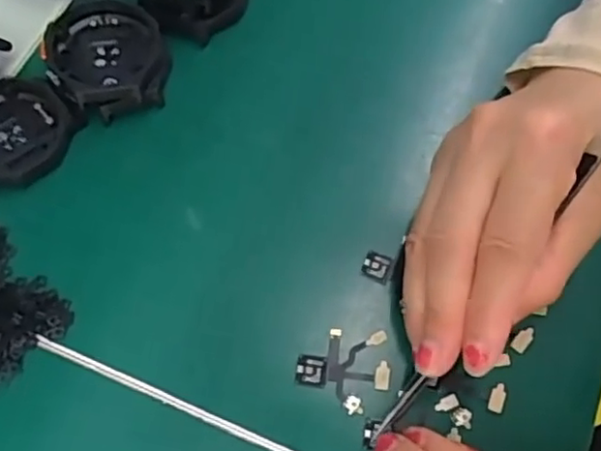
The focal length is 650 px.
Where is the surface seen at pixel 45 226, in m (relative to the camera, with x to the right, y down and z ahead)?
(-0.253, 0.001, 0.659)

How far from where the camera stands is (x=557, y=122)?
0.20 metres

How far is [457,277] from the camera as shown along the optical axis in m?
0.21

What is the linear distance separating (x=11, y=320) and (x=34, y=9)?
0.506 feet

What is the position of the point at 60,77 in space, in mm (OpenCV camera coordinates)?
(-100, -62, 277)

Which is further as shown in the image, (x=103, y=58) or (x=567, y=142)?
(x=103, y=58)

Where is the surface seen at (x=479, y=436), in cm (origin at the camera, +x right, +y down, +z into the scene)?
(6.6, 7.8, 23.7)

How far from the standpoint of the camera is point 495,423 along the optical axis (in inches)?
9.43

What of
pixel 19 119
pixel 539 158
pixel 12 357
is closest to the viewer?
pixel 539 158

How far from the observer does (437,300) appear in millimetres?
216

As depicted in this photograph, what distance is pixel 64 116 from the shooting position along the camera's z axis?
0.924 feet

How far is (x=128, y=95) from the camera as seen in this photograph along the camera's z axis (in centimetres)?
27.8

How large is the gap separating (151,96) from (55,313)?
0.327 feet

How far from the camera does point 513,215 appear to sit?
20.4 cm

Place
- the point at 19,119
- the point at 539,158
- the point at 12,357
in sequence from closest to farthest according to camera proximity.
the point at 539,158, the point at 12,357, the point at 19,119

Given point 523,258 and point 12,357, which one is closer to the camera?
point 523,258

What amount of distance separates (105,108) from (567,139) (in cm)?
18.8

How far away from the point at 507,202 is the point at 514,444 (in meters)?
0.09

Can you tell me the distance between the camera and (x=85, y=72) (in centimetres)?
28.6

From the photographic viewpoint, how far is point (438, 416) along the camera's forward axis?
0.24 m

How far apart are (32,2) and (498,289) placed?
25.4cm

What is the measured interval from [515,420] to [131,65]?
0.716ft

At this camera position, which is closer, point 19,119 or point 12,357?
point 12,357
